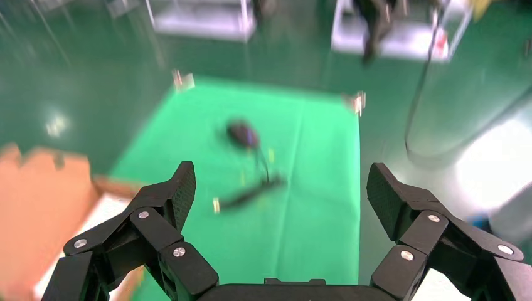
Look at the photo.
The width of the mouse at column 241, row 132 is 5.6 centimeters.
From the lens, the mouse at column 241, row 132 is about 67.5 centimeters away.
